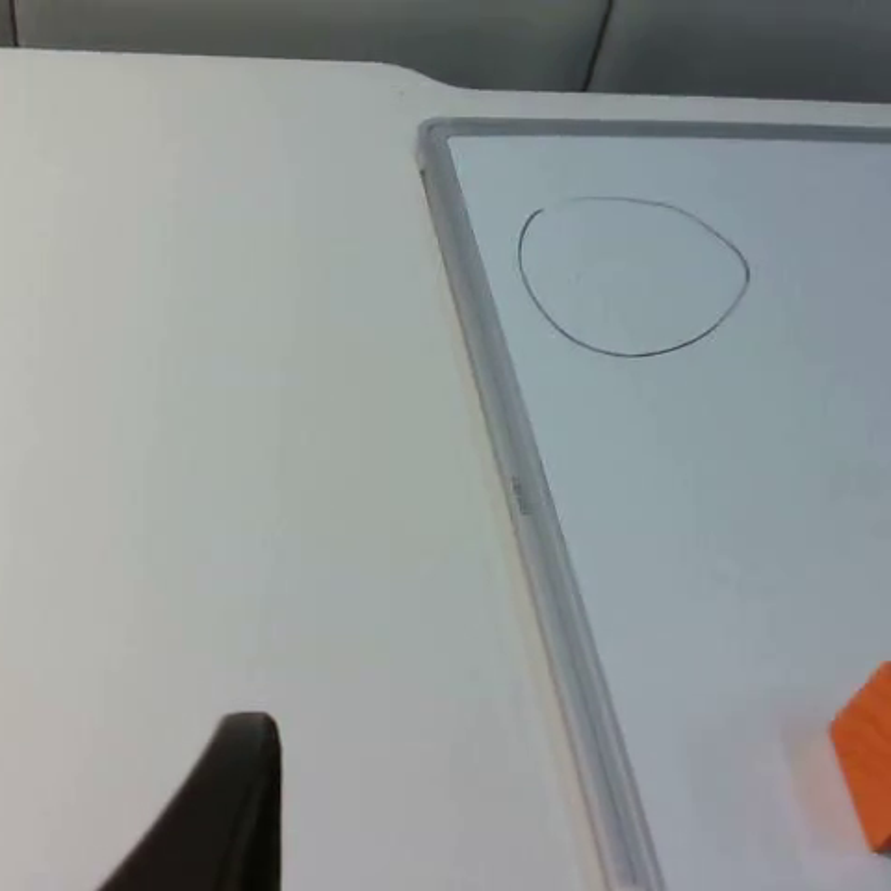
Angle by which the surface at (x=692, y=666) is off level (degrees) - 0 deg
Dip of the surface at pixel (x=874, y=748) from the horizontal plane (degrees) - 89 deg
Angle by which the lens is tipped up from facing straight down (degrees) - 44 deg
